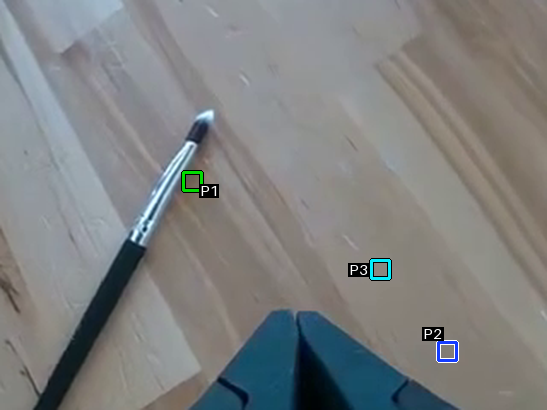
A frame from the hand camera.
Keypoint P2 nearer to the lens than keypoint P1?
Yes.

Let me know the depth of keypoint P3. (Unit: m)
0.175 m.

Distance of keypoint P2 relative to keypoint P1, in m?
0.101 m.

